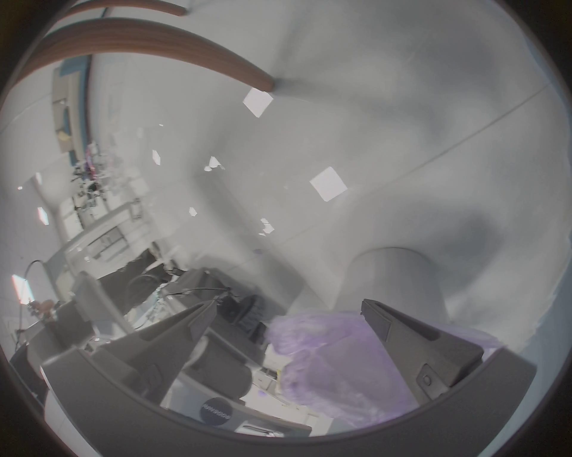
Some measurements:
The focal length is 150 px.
Depth reading at the surface at (x=382, y=105)? Roughly is fine. In camera coordinates, the surface at (x=382, y=105) has a depth of 14 centimetres.
which one is more distant the surface at (x=185, y=164) or the surface at (x=356, y=200) Measured from the camera, the farther of the surface at (x=185, y=164) and the surface at (x=356, y=200) is the surface at (x=185, y=164).
I need to know which of the surface at (x=209, y=239) and the surface at (x=292, y=226) is farther from the camera. When the surface at (x=209, y=239) and the surface at (x=292, y=226) are compared by camera distance, the farther is the surface at (x=209, y=239).
